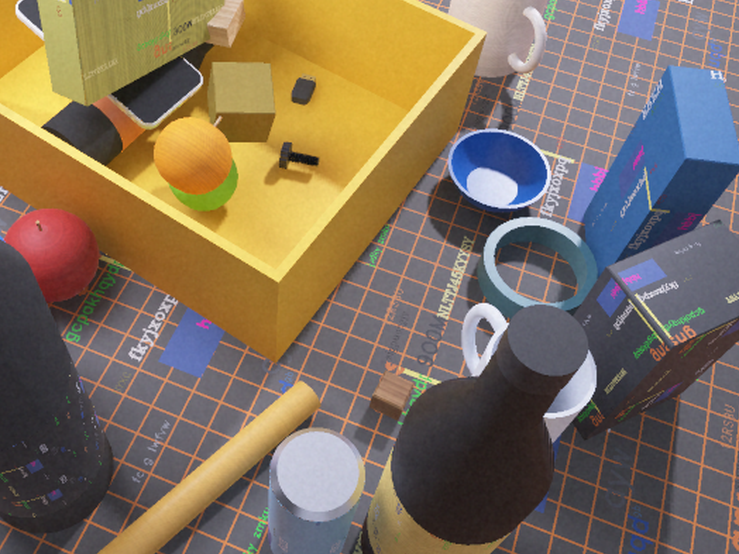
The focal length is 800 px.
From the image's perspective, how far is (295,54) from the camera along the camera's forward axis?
0.797 meters

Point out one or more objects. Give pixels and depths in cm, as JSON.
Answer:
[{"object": "plug", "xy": [303, 89], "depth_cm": 75.9}, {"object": "can", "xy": [313, 498], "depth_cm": 42.9}, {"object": "bolt", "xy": [295, 157], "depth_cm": 70.6}]

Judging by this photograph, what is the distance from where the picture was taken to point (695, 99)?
564 millimetres

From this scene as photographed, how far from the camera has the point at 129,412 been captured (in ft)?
1.902

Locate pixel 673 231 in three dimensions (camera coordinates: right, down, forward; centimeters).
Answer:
(21.8, -3.3, 59.9)

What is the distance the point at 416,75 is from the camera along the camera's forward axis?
733 mm

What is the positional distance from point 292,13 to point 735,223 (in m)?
0.449

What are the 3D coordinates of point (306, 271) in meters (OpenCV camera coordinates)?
(-0.045, -0.004, 0.559)

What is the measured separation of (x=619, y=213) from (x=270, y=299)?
11.30 inches

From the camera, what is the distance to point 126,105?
2.160ft

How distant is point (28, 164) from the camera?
0.604m

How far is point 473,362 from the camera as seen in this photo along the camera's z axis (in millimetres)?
601

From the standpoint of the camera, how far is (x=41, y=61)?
2.479 feet
